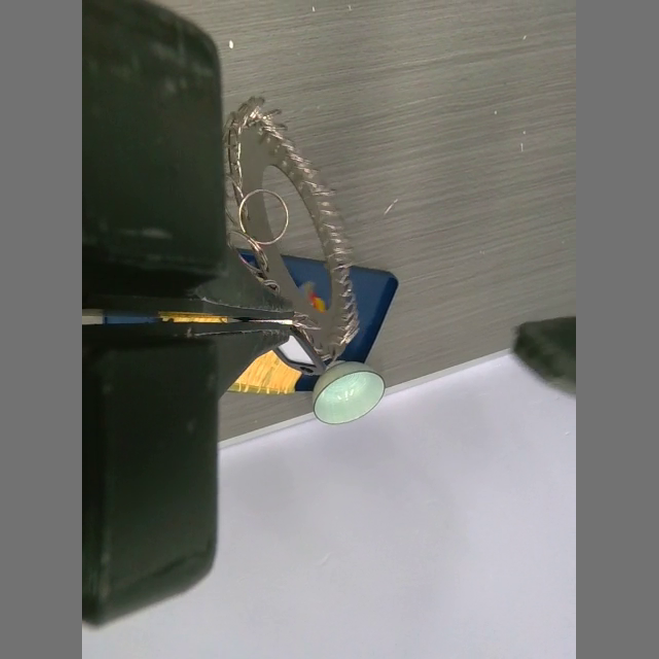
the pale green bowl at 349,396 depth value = 24.5 inches.
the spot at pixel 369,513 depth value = 22.7 inches.
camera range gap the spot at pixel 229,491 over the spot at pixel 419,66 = 8.2 inches.
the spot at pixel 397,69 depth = 16.1 inches.
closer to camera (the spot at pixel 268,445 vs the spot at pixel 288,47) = The spot at pixel 288,47.
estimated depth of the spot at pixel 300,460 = 25.7 inches.
